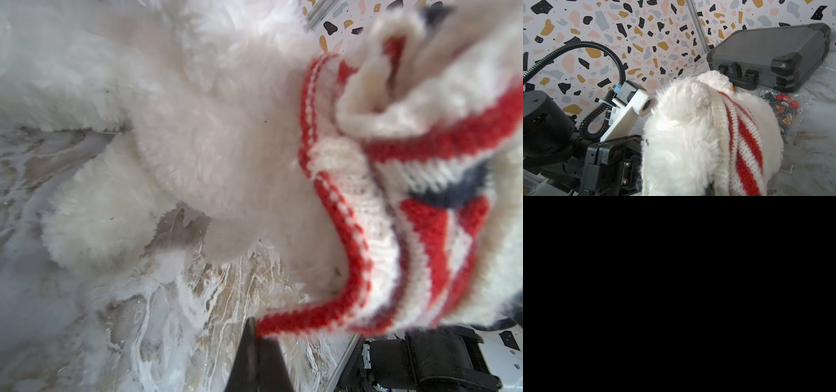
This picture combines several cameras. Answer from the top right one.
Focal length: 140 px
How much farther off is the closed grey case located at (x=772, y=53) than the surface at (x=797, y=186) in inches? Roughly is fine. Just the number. 5
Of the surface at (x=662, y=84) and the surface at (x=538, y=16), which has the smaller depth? surface at (x=538, y=16)
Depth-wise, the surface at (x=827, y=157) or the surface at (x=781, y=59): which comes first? surface at (x=827, y=157)
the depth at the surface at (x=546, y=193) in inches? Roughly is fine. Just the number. 22
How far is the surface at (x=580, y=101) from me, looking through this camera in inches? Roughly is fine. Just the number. 26
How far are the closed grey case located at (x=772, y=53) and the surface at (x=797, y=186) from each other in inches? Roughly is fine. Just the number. 11
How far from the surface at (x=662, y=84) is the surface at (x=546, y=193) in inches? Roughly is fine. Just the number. 24
